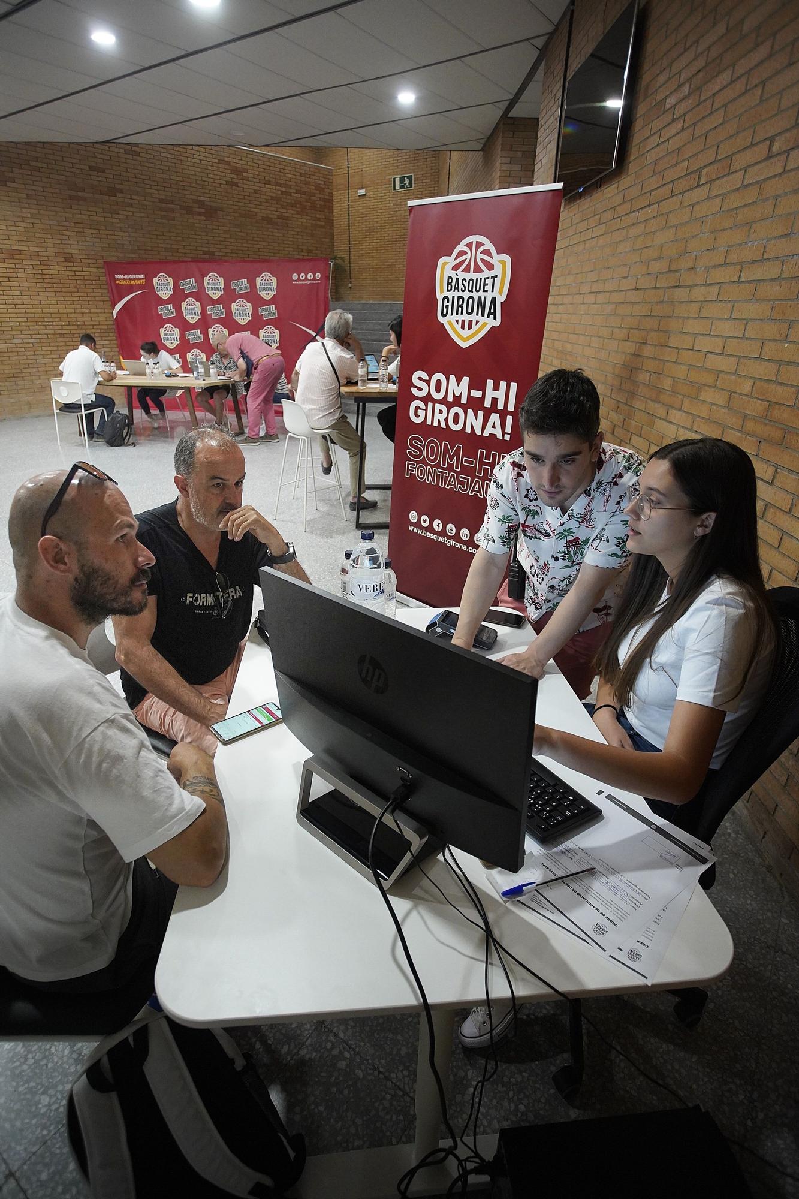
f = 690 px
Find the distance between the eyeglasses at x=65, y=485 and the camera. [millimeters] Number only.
1070
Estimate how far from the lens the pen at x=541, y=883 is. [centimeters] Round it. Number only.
102
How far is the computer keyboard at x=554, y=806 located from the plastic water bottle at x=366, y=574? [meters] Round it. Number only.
0.87
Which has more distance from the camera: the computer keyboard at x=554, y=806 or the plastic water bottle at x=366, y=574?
plastic water bottle
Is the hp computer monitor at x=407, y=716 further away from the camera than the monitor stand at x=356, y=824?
no
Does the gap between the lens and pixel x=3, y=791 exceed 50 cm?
yes
